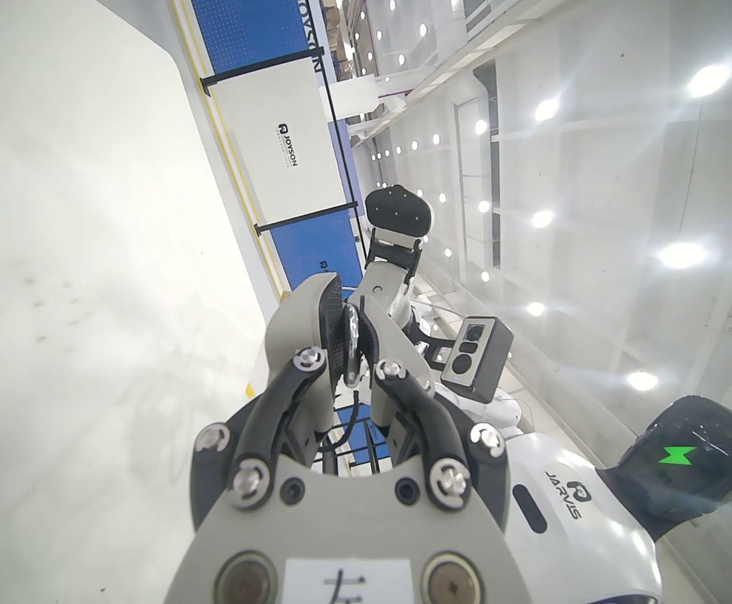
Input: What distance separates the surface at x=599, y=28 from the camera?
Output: 16.1 ft
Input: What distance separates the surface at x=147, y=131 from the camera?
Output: 1.2 ft
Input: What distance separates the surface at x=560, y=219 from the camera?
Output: 24.5 ft
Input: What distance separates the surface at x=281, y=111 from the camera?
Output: 8.5 ft
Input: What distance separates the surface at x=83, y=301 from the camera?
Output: 0.7 ft
